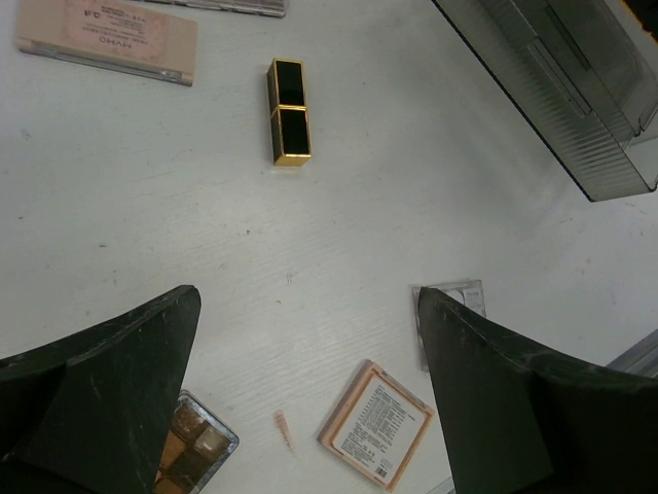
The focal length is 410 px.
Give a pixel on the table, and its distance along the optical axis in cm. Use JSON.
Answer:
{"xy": [307, 309], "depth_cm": 30.3}

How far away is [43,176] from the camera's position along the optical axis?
0.25 metres

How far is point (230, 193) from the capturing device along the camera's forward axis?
0.955 ft

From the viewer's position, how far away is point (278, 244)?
30.0 cm

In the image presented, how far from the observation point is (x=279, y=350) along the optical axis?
11.46 inches

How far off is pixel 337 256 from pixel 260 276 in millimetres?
63

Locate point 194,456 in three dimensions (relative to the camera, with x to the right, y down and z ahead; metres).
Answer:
(-0.081, 0.131, 0.256)

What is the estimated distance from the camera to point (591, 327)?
413 millimetres

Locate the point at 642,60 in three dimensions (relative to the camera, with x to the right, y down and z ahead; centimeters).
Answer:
(28.4, -16.9, 35.4)

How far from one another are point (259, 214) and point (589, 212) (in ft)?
1.19

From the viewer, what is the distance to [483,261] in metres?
0.37

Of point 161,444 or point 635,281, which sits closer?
point 161,444

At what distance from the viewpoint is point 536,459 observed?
6.8 cm

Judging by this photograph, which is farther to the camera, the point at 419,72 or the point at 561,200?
the point at 561,200

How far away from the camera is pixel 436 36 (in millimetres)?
381

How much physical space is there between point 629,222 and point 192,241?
1.561 ft

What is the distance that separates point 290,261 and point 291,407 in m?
0.10

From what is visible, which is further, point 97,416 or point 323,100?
point 323,100
